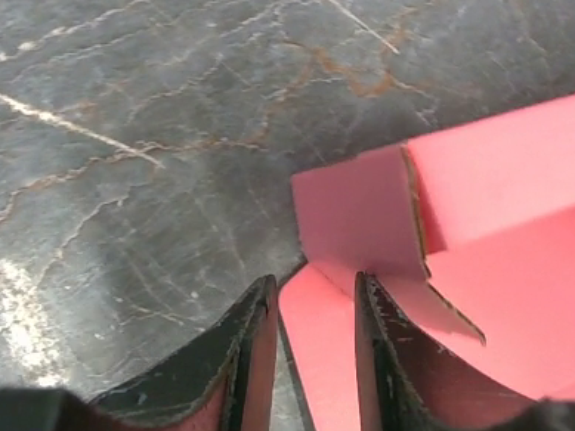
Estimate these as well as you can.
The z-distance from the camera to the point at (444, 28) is 20.4 cm.
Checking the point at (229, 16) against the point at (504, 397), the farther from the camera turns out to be the point at (229, 16).
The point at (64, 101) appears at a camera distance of 17.2 cm.
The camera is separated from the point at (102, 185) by 17.5 cm.
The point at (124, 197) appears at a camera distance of 17.7 cm.
